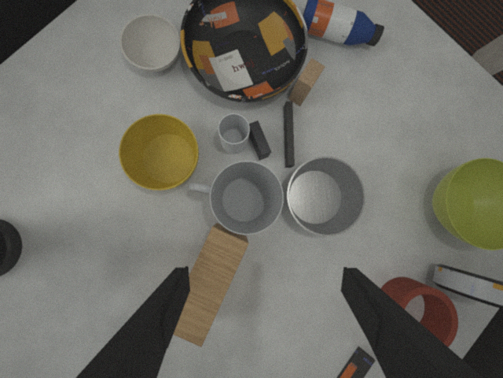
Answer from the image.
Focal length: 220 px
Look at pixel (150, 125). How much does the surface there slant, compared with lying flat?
about 75°
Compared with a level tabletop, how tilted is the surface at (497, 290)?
about 12°
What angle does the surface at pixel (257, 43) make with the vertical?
about 90°
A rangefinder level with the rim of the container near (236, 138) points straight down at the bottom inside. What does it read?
about 0.058 metres
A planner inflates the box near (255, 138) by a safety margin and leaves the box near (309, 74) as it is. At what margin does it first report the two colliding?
about 0.077 metres
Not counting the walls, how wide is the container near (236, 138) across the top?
about 0.042 metres
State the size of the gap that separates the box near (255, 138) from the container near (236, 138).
about 0.004 metres
